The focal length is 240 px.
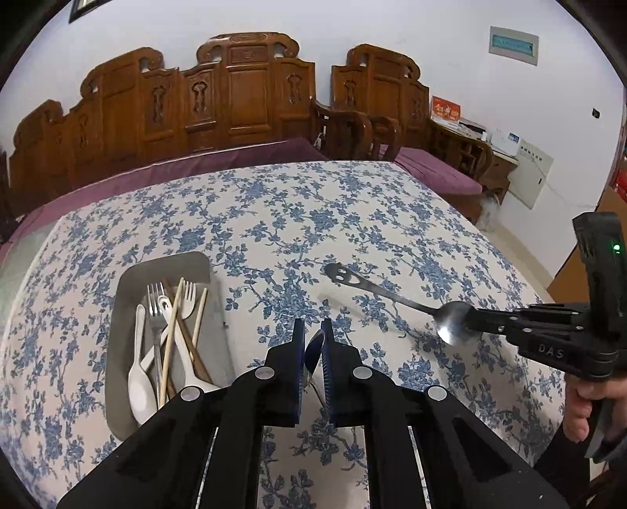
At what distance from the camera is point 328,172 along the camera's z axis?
58.4 centimetres

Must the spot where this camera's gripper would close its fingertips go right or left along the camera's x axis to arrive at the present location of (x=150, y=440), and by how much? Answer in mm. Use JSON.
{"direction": "left", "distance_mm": 46}

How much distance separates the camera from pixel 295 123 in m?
1.095

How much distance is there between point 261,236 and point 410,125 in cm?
142.5

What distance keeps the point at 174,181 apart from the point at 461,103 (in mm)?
1914

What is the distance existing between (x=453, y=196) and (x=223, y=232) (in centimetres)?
100.8

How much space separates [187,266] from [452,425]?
0.295 m

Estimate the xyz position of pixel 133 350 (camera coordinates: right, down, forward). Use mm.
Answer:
(-208, 97, 210)

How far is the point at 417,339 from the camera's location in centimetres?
26.1

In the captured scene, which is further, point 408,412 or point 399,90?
point 399,90

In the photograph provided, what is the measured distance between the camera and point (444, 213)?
0.499 meters

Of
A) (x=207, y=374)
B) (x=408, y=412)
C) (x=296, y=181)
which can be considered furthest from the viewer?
(x=296, y=181)

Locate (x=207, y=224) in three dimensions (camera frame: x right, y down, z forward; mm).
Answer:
(-184, -73, 390)

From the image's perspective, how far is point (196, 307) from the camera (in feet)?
0.877

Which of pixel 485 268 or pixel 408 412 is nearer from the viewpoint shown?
pixel 408 412

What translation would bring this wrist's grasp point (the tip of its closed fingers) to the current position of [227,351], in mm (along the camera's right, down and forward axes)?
(-91, 56, 103)

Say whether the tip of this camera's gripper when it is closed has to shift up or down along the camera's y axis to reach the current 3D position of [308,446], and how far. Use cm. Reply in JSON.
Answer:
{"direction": "down", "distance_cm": 12.7}

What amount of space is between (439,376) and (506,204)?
1.816 m

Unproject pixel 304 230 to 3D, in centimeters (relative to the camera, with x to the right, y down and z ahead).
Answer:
(-1.5, -6.0, 39.6)

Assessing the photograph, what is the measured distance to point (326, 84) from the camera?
1.067 m

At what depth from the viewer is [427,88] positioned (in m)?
1.144

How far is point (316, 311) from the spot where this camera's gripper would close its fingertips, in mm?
154

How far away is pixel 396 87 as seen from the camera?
43.92 inches

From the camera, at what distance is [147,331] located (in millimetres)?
233

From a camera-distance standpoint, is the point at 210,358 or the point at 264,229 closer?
the point at 210,358

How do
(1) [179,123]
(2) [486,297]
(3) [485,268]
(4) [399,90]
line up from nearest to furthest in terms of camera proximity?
(2) [486,297]
(3) [485,268]
(1) [179,123]
(4) [399,90]

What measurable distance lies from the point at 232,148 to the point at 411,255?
3.273 feet
